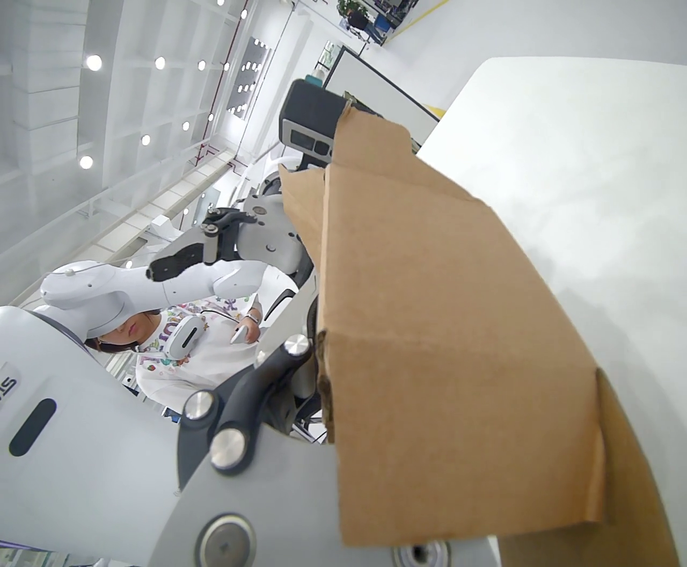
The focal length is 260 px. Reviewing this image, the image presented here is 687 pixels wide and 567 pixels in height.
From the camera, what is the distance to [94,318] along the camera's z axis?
1.445ft

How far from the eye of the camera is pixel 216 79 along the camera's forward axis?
18.002 feet

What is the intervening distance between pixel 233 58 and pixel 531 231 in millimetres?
7141

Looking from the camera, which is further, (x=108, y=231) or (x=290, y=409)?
(x=108, y=231)

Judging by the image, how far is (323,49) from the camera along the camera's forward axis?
15.830ft

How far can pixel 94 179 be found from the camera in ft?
13.18

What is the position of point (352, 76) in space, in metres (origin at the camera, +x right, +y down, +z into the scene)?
(0.074, -0.985, 1.325)

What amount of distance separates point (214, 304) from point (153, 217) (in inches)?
204.69

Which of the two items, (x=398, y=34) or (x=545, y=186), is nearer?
(x=545, y=186)

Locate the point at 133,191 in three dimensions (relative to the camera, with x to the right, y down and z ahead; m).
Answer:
(-3.943, -1.391, 4.767)

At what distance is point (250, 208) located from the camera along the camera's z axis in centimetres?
21.0

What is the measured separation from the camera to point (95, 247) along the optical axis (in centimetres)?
421.3

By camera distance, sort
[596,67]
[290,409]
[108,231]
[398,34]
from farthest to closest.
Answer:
1. [108,231]
2. [398,34]
3. [596,67]
4. [290,409]

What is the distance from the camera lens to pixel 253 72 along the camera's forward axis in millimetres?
5440

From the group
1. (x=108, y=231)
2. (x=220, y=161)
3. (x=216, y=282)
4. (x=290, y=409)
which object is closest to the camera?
(x=290, y=409)

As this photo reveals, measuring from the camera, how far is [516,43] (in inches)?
51.74

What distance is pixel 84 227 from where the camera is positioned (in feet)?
13.27

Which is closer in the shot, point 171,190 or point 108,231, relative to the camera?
point 108,231

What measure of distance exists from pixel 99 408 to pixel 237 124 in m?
6.82

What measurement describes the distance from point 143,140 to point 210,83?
2.04 m

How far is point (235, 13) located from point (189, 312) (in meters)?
6.71

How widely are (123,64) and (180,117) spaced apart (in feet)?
5.06

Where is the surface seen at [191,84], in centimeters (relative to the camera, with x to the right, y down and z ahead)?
(-293.1, -358.0, 493.0)
